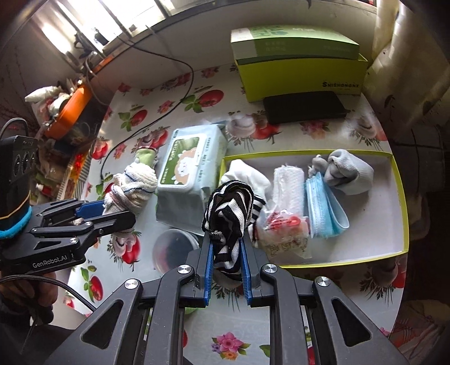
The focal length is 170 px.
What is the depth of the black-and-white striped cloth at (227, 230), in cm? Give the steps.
Physical span ≈ 6.1 cm
Opposite edges: (216, 268), (242, 182)
Apparent span = √((242 − 216)² + (268 − 182)²) = 90 px
Depth = focal length × physical span / apparent span = 170 × 6.1 / 90 = 11.5 cm
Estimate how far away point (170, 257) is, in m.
0.205
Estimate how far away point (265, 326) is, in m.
0.184
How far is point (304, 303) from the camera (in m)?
0.064
